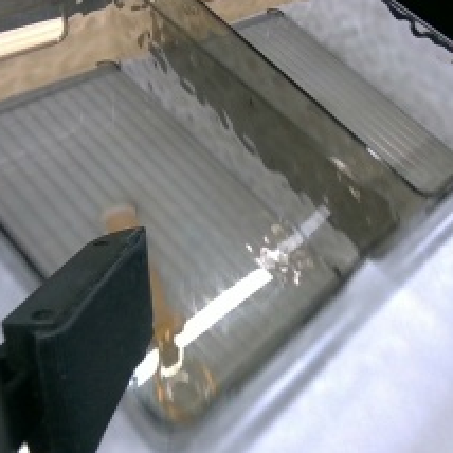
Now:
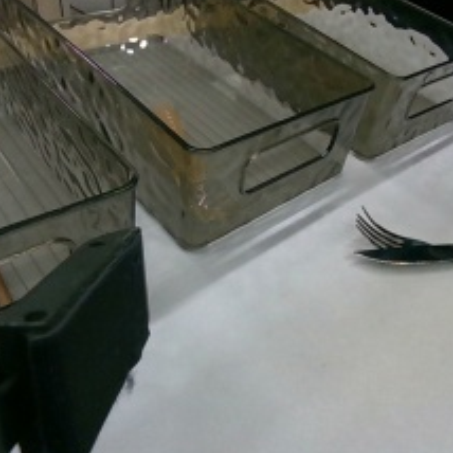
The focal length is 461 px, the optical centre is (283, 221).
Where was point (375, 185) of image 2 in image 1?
[386, 300]
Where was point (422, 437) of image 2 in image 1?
out of view
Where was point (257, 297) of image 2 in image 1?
out of view
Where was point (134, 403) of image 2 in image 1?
out of view
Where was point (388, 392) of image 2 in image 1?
out of view
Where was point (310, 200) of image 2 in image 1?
[310, 337]
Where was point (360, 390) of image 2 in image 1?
out of view
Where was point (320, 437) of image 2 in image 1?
out of view
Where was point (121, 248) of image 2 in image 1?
on the gripper
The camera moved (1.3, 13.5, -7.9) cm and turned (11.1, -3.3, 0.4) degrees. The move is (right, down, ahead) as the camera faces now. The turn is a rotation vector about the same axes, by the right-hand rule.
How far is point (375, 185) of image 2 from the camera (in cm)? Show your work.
In image 1: (386, 300)
Lens distortion: small
Without the rotation = (386, 300) rotated by (-11.1, 3.3, -0.4) degrees = (422, 397)
Disparity in y = 397 - 185 = 212 px
Pixels from centre = 397 - 221 = 176 px
Depth = (focal length * move down - pixels from centre * move ahead) / disparity = (461 * 13.5 - 176 * (-7.9)) / 212 = (6223.5 - (-1390.4)) / 212 = 7613.9 / 212 = 35.9 cm
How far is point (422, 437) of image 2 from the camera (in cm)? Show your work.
In image 1: out of view, so can't triangulate
Estimated depth ≈ 22.2 cm
